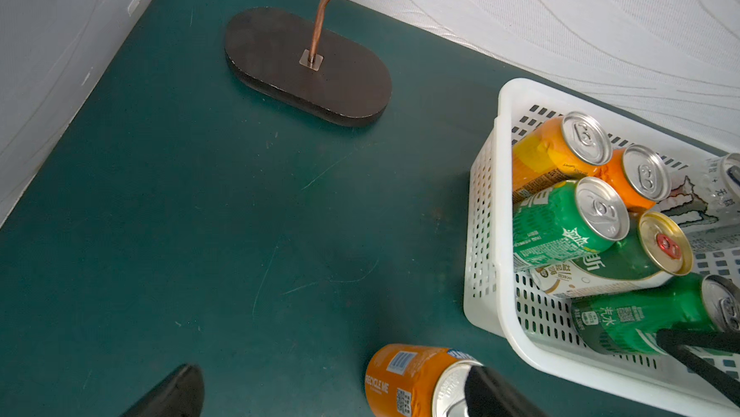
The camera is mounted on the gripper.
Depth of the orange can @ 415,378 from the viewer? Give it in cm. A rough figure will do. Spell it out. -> Eighteen centimetres.
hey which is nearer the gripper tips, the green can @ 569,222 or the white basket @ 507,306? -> The white basket.
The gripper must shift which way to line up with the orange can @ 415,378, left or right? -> Right.
